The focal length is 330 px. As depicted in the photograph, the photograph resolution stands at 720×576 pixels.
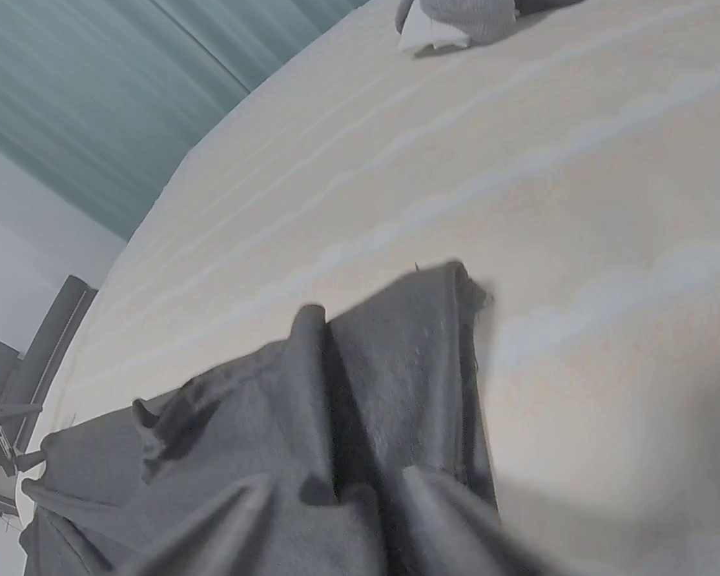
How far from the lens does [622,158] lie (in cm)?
11.0

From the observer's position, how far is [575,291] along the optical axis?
0.327ft

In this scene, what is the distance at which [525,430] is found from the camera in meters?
0.087

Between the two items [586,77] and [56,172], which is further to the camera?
[56,172]

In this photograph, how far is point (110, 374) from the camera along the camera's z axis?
354mm

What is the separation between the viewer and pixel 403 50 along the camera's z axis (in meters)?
0.284

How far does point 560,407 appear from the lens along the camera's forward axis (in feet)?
0.279

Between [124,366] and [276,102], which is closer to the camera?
[124,366]

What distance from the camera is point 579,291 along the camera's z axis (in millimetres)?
99

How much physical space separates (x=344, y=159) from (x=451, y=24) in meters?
0.145

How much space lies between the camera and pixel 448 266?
0.383ft

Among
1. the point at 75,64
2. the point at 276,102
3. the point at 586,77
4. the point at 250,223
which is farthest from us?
the point at 75,64

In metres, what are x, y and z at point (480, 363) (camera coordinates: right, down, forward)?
(0.041, 0.025, 0.108)

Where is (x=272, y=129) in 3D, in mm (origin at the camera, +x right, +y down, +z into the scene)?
(-129, -242, 471)

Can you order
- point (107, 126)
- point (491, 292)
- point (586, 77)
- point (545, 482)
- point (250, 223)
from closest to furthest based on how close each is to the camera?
1. point (545, 482)
2. point (491, 292)
3. point (586, 77)
4. point (250, 223)
5. point (107, 126)

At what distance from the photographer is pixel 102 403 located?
0.316 metres

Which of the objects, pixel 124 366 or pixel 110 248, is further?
pixel 110 248

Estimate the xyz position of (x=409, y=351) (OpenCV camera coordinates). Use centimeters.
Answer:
(1.7, 2.2, 11.4)

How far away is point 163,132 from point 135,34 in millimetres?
518

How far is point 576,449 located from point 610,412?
0.53 inches

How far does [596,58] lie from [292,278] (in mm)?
221

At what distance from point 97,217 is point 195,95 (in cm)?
128.3

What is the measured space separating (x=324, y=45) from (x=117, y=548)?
0.982 meters
